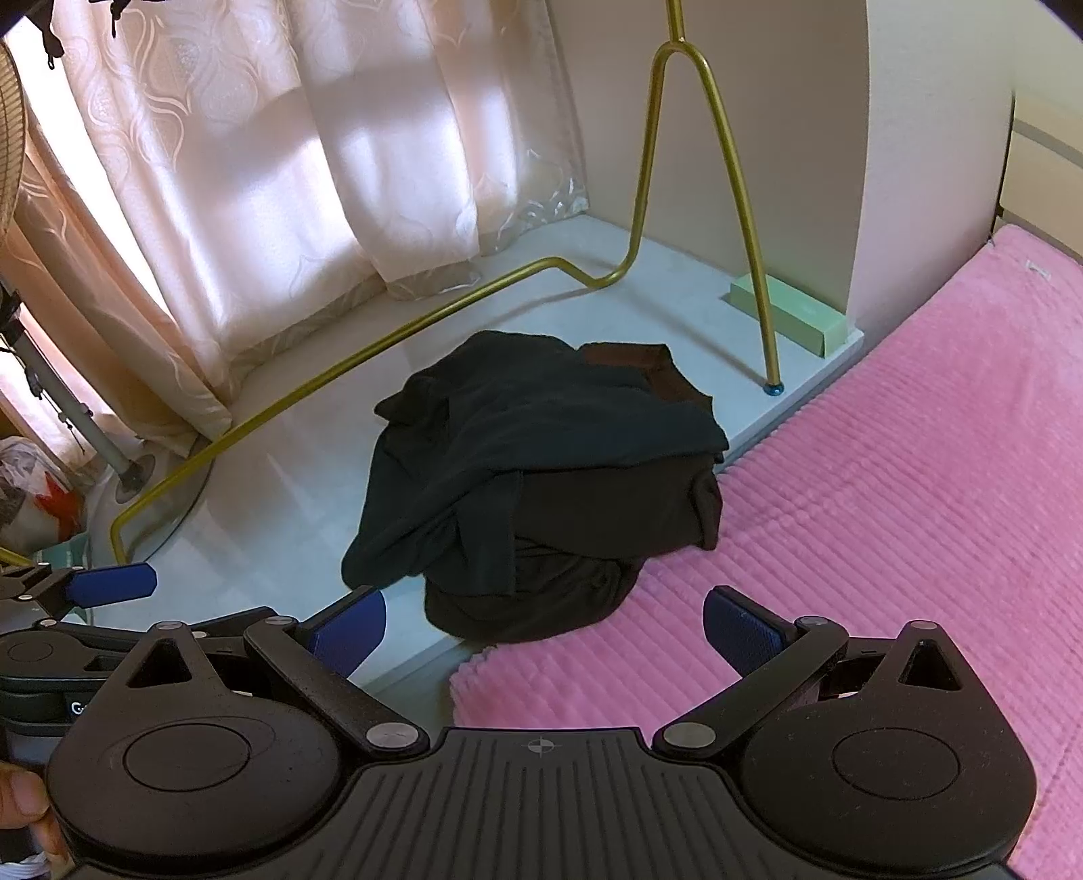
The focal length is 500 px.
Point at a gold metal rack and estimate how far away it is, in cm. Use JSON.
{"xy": [675, 47], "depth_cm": 47.2}
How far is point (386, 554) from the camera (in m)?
0.620
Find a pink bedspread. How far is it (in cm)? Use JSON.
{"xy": [926, 487], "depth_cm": 49.2}
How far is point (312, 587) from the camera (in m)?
0.631
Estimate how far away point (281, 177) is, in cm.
75.4
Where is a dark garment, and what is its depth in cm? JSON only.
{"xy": [509, 405], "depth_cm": 62.2}
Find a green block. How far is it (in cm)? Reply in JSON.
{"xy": [813, 325], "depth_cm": 66.9}
